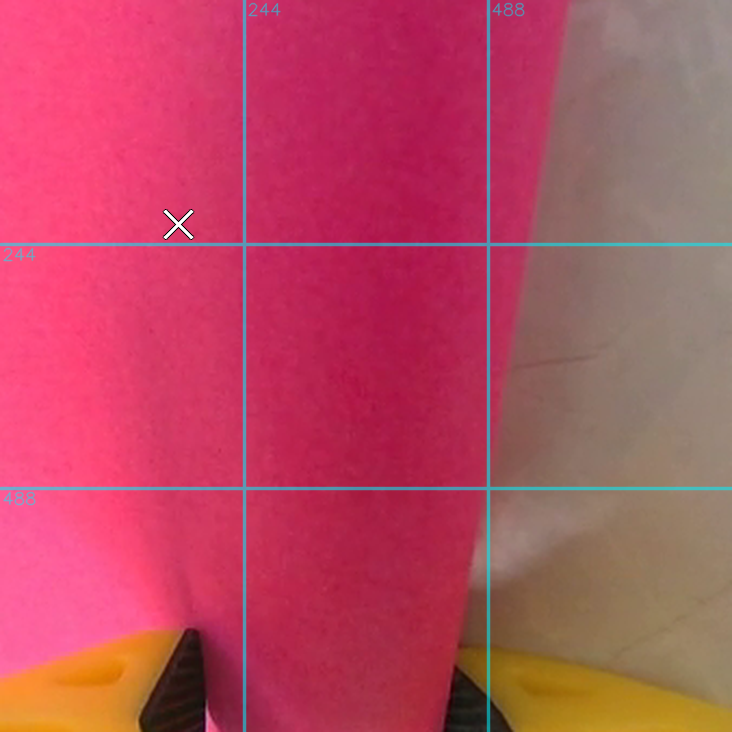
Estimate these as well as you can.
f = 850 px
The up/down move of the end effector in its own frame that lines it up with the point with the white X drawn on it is 5.2 centimeters up.
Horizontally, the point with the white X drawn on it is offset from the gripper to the left.
